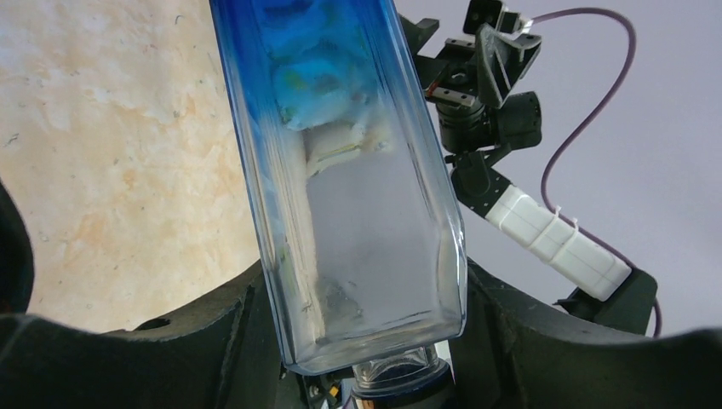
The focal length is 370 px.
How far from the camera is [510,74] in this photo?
362 mm

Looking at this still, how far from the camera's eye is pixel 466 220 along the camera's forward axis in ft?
2.63

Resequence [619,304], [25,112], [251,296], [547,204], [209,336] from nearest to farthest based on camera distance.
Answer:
[209,336], [251,296], [25,112], [619,304], [547,204]

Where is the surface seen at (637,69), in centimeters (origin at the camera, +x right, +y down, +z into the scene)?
(53.1, -26.5, 71.4)

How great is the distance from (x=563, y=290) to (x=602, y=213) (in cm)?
17.7

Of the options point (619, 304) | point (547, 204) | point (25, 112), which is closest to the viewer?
point (25, 112)

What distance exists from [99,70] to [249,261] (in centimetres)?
21.8

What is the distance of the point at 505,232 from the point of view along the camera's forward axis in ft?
1.54

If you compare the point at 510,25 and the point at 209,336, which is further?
the point at 510,25

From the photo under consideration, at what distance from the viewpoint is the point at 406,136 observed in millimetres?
107

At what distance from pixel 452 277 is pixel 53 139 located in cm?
23.6

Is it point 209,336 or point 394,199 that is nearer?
point 209,336

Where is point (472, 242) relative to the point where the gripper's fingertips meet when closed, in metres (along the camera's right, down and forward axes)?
(0.230, 0.064, 0.656)

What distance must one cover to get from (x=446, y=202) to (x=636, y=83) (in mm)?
830

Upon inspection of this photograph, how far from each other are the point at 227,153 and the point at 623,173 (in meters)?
0.75

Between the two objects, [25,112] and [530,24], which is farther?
[530,24]

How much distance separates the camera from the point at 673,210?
0.72m

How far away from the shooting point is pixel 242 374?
8.7cm

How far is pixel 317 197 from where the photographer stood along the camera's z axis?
0.339 feet

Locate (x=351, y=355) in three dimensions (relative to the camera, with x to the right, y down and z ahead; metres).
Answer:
(-0.004, 0.040, 0.098)

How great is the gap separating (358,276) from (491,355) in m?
0.04

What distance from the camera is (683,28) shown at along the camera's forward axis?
692 millimetres

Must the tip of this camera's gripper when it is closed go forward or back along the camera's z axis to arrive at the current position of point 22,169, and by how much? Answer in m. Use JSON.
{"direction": "forward", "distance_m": 0.040}

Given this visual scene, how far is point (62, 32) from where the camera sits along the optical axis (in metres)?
0.23

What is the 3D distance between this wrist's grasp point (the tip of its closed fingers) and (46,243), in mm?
177

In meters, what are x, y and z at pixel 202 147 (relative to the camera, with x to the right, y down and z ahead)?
(-0.156, -0.054, 0.347)

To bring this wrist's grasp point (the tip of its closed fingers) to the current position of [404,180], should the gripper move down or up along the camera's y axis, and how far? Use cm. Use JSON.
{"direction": "up", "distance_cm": 2.6}
